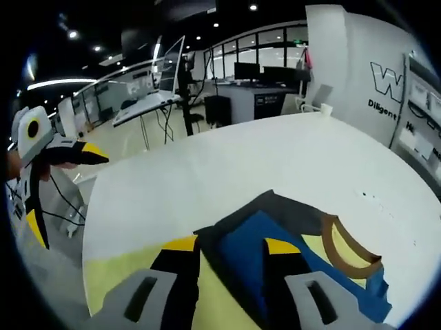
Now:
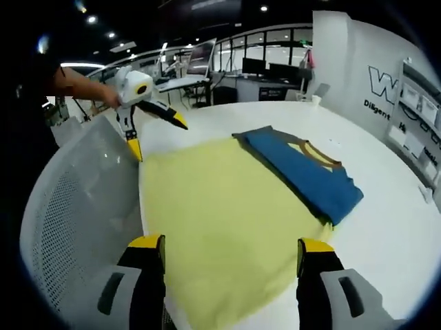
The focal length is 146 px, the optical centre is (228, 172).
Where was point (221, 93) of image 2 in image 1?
[213, 104]
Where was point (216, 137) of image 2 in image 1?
[169, 228]
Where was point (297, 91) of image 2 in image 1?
[296, 95]
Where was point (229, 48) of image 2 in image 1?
[220, 54]
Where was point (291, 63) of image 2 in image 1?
[286, 65]
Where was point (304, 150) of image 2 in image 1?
[330, 246]
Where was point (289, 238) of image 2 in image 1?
out of view
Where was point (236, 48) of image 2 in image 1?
[228, 53]
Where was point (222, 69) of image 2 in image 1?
[215, 76]
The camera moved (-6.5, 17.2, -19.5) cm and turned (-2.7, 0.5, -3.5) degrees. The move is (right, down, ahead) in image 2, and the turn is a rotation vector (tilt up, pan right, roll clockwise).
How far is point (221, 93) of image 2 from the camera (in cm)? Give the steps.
Match in image 1: (213, 104)
Lens distortion: too large to triangulate
Depth by eye ≈ 248.5 cm
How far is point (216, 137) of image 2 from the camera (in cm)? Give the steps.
Match in image 1: (169, 228)
Lens distortion: too large to triangulate
Depth by eye ≈ 40.2 cm
